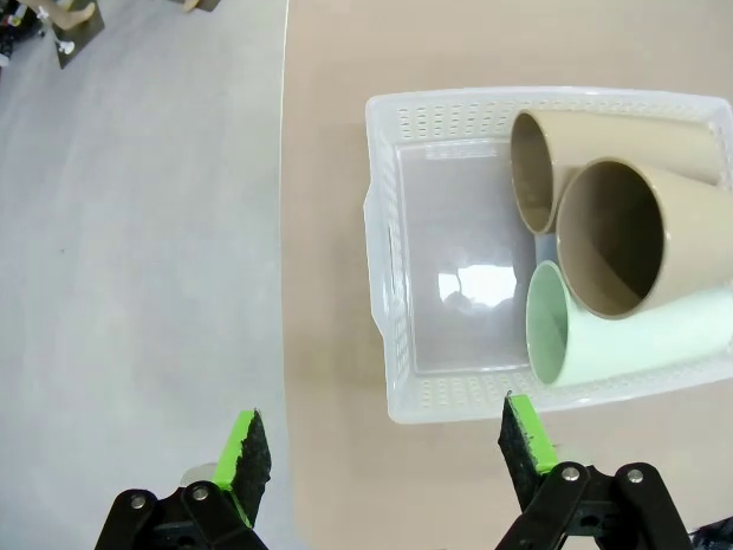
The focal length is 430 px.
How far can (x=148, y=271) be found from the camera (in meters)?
1.279

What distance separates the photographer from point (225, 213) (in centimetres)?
124.3

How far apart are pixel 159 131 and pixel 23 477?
1.738m

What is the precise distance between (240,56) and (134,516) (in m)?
1.445

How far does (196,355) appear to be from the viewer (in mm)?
1257

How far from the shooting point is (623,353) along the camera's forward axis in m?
0.241

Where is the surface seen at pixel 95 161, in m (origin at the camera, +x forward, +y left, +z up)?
(1.315, 0.994, 0.421)

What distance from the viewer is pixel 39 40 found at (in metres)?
1.389

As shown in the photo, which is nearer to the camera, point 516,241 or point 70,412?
point 516,241

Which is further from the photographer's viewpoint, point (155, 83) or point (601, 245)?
point (155, 83)

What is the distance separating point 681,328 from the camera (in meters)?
0.238

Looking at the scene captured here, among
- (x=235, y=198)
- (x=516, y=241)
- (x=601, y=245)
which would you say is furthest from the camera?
(x=235, y=198)

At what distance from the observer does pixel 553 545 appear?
73 mm

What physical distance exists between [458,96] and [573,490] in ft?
0.802

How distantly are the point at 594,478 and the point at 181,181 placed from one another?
1.386 metres

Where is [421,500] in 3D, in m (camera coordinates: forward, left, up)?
(0.337, -0.048, -0.197)

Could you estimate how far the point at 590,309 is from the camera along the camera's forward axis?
0.228 metres
